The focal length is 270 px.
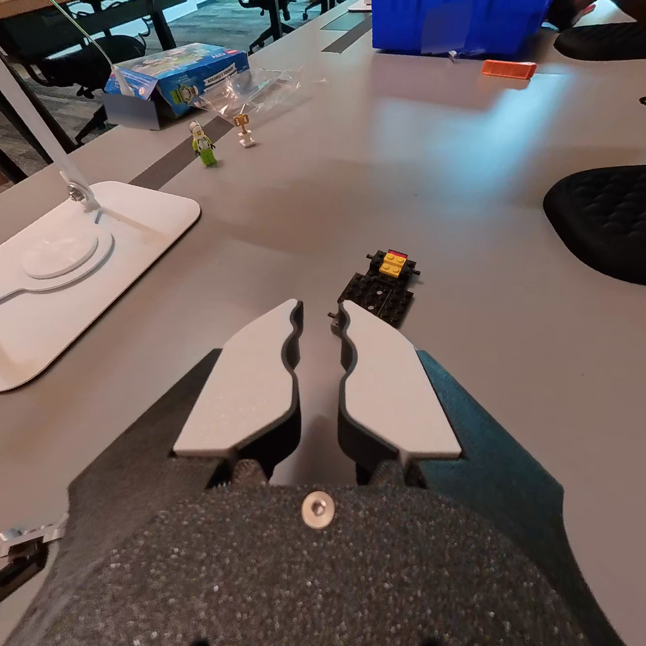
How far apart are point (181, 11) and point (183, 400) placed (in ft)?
21.41

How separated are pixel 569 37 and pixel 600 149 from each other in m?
0.39

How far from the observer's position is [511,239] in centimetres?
23.0

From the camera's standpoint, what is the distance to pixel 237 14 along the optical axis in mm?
3901

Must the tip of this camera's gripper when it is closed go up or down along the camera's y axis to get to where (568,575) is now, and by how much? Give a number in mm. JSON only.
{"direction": "down", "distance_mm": 51}

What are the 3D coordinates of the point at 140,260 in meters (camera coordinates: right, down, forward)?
(-0.165, -0.056, 0.245)

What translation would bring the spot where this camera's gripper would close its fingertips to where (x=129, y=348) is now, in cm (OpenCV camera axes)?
(-14.2, 2.8, 5.6)

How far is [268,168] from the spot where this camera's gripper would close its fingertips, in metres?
0.26

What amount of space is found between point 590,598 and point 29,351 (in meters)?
0.30

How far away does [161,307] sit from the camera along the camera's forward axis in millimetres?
219

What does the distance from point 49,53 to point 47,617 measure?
73.82 inches

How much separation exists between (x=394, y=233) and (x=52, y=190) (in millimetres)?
407

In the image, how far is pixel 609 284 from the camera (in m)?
0.20

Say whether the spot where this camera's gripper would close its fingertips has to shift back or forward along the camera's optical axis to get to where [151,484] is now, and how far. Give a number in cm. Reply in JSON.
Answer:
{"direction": "back", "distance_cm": 8.8}

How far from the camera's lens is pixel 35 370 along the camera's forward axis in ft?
0.62

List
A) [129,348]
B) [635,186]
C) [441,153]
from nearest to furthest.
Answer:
[129,348] < [635,186] < [441,153]

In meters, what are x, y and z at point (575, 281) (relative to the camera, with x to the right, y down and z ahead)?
(0.189, -0.031, 0.202)

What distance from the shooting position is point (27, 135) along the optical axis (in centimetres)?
130.7

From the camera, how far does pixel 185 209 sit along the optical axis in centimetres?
28.2

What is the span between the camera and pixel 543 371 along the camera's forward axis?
0.17 metres

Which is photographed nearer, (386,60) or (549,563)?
(549,563)

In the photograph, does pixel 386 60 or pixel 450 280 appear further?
pixel 386 60

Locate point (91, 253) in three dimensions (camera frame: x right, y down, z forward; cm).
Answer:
(-21.0, -6.3, 24.6)

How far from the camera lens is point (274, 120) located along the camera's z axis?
0.39 metres

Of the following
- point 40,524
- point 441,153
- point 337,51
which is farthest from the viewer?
point 337,51

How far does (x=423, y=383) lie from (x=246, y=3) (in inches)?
153.30

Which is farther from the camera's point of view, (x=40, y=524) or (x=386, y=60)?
(x=386, y=60)
